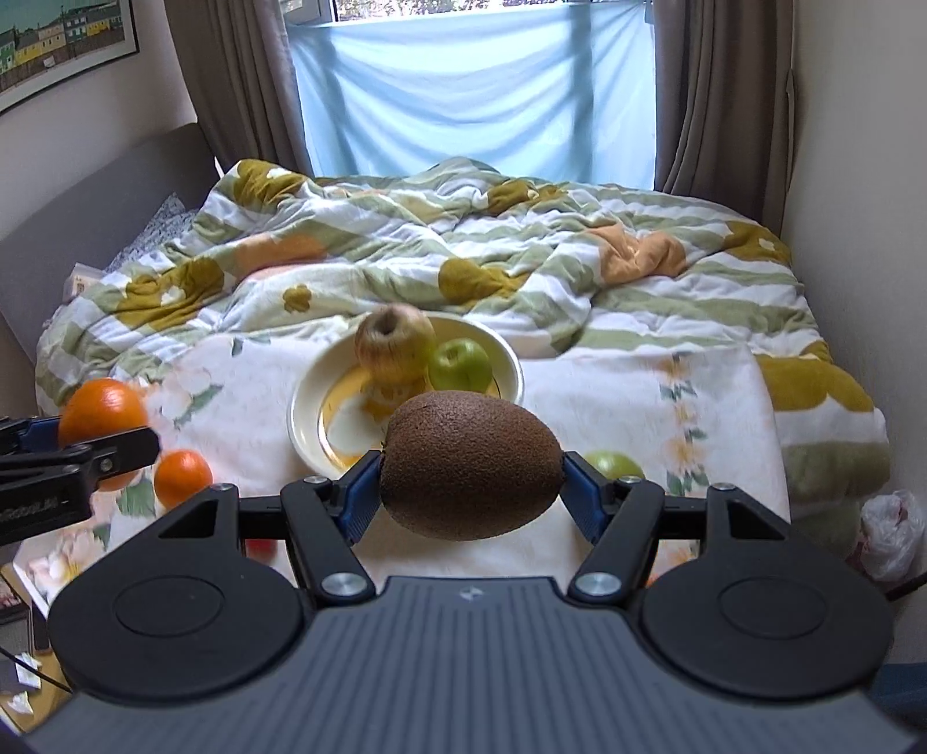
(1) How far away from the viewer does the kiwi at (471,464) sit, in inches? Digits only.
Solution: 4.4
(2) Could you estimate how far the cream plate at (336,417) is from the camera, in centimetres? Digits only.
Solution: 37.1
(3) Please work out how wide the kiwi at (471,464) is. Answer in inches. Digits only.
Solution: 2.0
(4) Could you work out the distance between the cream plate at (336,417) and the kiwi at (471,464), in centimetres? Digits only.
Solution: 28.6
